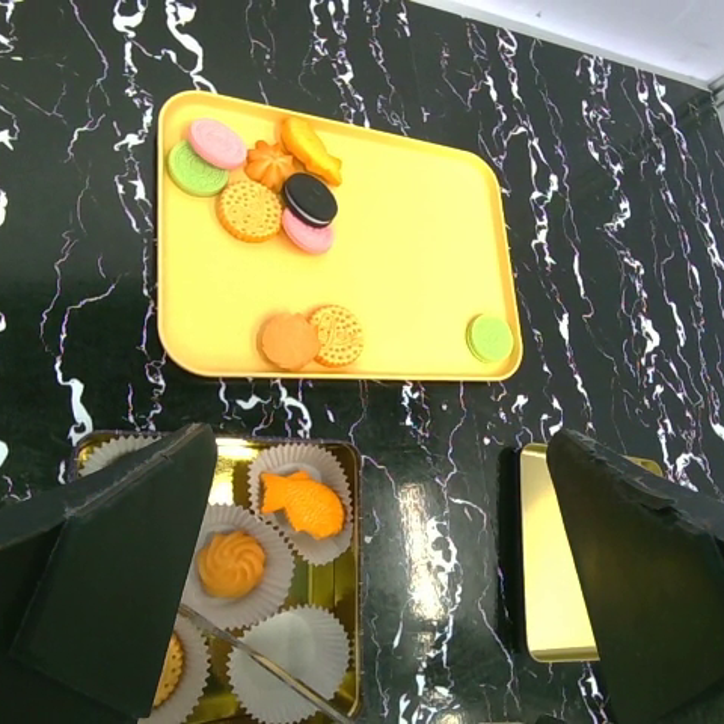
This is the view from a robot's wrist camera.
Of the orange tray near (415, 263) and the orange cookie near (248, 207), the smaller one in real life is the orange cookie.
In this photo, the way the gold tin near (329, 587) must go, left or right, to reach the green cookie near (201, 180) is left.
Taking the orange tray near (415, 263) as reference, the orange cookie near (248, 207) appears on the left side in the photo.
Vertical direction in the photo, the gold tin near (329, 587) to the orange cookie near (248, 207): up.
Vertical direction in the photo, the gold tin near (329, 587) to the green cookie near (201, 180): up.
